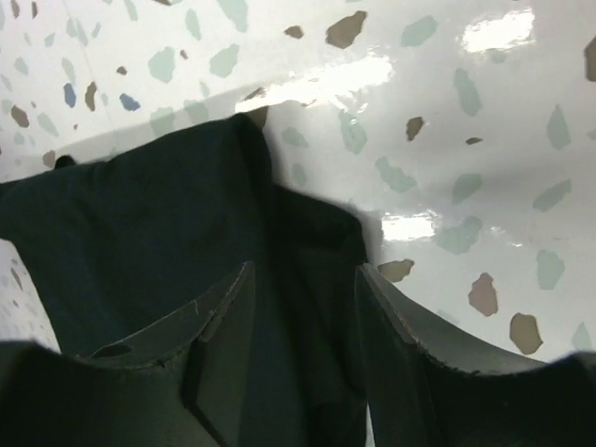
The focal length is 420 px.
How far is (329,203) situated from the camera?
201 mm

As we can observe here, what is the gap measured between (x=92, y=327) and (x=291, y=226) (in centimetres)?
19.3

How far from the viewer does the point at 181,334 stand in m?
0.08

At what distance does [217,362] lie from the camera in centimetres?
9.0

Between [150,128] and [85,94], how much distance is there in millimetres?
57

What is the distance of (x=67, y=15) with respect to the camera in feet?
0.80

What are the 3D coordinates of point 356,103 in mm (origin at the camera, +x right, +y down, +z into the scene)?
(24, -51, 176)

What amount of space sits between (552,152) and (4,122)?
370 mm

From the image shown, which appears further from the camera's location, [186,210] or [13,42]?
[13,42]

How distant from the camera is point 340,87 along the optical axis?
0.18 meters

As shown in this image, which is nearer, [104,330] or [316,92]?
[316,92]

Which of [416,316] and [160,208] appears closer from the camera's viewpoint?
[416,316]

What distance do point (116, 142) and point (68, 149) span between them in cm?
5.6

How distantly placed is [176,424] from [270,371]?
6.23 inches

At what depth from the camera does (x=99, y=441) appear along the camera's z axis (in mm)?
48

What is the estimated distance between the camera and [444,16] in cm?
14.6

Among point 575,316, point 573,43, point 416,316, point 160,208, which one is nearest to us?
point 416,316

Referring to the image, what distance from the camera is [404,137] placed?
0.17 meters

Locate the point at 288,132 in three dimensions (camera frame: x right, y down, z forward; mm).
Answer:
(-4, -43, 198)

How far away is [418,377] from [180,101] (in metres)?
0.20

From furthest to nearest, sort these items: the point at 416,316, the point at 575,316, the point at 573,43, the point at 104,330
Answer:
the point at 104,330 > the point at 575,316 > the point at 573,43 > the point at 416,316

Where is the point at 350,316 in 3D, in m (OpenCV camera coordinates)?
(0.026, 0.046, 0.205)

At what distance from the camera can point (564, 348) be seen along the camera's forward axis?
16.9 centimetres
